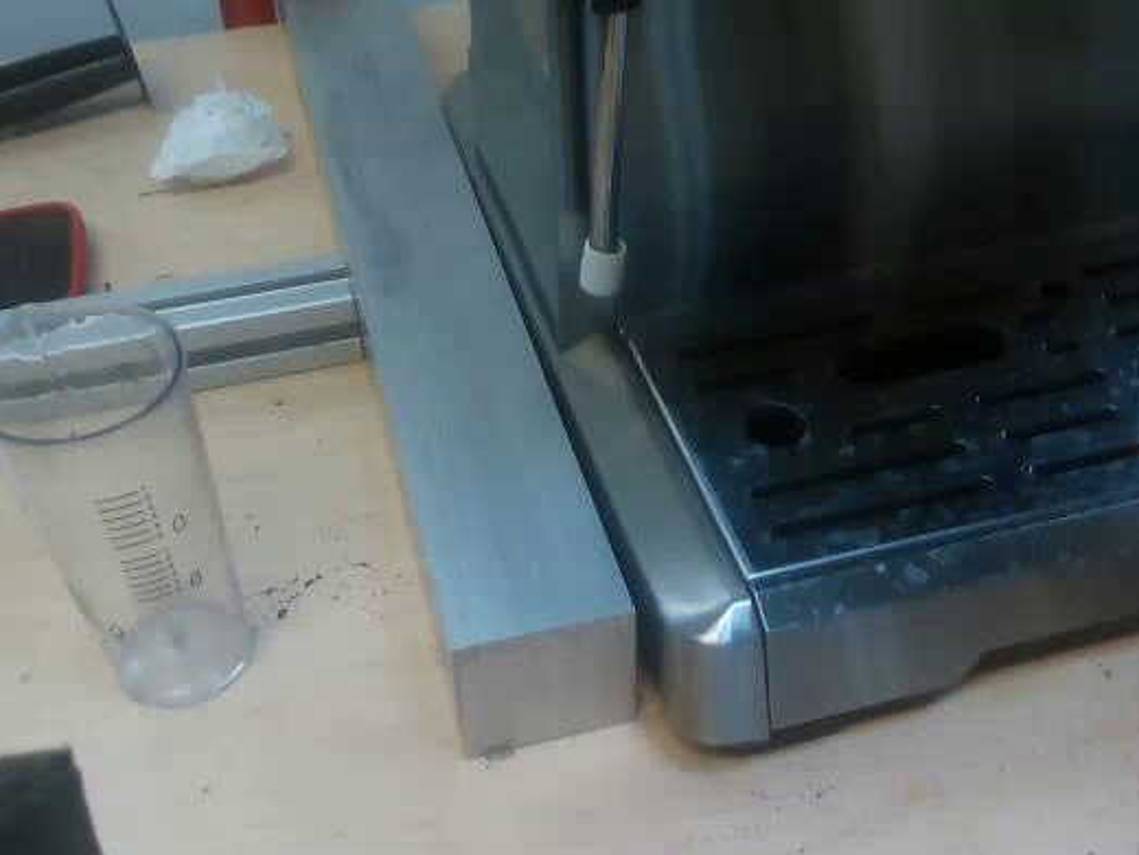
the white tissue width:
3.5 cm.
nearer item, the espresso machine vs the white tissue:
The espresso machine.
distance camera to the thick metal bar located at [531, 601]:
35.5 cm.
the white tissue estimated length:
5.4 cm.
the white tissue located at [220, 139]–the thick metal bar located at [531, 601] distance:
31.5 cm.
